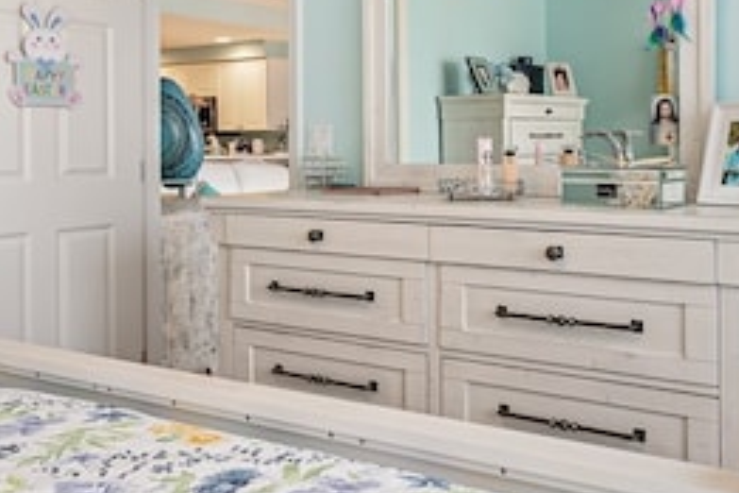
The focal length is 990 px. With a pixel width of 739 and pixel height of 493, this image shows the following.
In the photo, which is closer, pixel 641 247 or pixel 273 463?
pixel 273 463

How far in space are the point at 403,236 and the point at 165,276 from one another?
1.83 meters

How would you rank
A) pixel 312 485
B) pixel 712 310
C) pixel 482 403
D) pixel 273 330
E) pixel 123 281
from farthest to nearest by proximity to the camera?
1. pixel 123 281
2. pixel 273 330
3. pixel 482 403
4. pixel 712 310
5. pixel 312 485

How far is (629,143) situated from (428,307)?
2.43ft

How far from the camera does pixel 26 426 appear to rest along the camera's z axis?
146 cm

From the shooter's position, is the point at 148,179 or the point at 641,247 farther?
the point at 148,179

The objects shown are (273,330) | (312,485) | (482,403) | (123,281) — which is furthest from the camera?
(123,281)

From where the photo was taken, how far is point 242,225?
114 inches

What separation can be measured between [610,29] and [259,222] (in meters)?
1.12

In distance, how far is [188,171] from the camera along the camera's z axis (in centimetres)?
476

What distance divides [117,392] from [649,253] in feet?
3.67

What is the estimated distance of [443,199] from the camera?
276 cm

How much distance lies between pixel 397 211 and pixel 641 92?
764mm

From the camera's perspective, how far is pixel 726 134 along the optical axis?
2445 mm

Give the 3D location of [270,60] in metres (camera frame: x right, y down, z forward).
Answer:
(-0.91, -1.77, 9.65)

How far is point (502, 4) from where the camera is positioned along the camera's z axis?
9.53 feet

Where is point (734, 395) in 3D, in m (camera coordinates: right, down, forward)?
(0.77, 0.31, 2.00)

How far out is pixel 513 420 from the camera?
2342 mm

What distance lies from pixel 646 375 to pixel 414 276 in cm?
66

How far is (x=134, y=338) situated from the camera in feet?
13.1

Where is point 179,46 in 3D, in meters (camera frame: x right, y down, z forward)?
(-1.81, -1.95, 10.00)

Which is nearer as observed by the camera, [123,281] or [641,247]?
[641,247]

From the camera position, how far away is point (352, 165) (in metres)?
3.36
